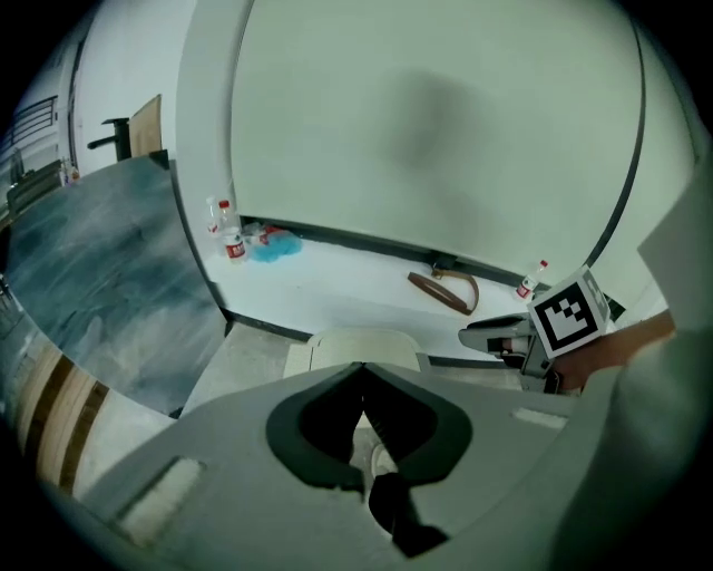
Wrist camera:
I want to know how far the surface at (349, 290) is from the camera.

53.4 cm from the camera.

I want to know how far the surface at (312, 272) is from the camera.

57.6 cm from the camera.

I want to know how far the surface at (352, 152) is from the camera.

42.8 cm from the camera.

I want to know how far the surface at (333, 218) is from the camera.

57.6 cm from the camera.

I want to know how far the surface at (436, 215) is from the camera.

51.6 cm from the camera.

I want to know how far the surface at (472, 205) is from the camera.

46.5 cm from the camera.

